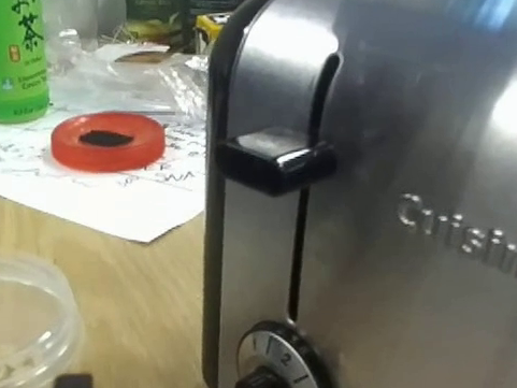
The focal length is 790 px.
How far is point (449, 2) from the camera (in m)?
0.236
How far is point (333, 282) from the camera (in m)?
0.261
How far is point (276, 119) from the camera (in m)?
0.258
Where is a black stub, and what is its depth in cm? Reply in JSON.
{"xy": [102, 139], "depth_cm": 60.0}
